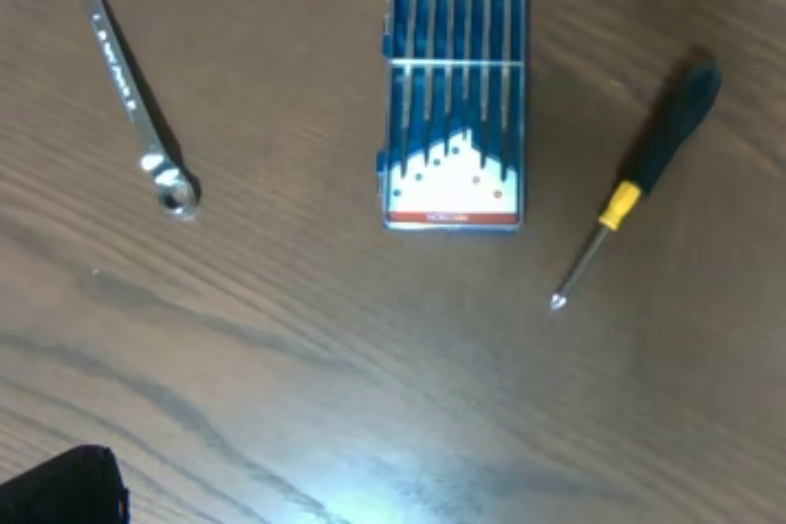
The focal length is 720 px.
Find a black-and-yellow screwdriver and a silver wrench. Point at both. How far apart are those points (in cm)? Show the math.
Black-and-yellow screwdriver: pixel (677, 119), depth ~ 37.3 cm
Silver wrench: pixel (177, 194), depth ~ 36.8 cm
Difference across the image ~ 26.2 cm
Depth difference = 37.3 - 36.8 = 0.5 cm
Distance = sqrt(difference across the image**2 + depth difference**2) = sqrt(26.2**2 + 0.5**2) = 26.2 cm
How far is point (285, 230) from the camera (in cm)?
37.0
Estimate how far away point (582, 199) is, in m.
0.37
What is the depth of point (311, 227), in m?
0.37
